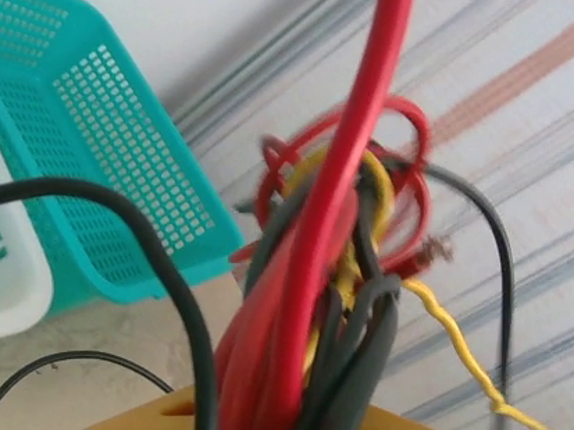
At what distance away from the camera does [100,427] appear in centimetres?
7.1

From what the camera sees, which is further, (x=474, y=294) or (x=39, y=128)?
(x=474, y=294)

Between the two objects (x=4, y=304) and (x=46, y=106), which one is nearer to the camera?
(x=4, y=304)

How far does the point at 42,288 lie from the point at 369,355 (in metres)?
0.27

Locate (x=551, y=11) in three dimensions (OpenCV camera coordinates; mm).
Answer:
(332, -256, 704)

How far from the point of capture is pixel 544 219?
0.69 m

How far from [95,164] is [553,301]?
567 millimetres

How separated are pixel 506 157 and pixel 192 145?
0.47 metres

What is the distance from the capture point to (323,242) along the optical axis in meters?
0.06

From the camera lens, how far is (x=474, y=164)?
0.73 meters

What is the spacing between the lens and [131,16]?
0.71 meters

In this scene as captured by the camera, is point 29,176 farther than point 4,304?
Yes

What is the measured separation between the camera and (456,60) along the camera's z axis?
745 millimetres

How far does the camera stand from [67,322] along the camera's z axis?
1.464 ft

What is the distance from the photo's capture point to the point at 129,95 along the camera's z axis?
60.0 cm

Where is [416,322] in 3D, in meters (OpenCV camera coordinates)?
(0.170, 0.141, 0.737)

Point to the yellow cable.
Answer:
[464, 361]

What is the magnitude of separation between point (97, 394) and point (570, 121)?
2.035ft
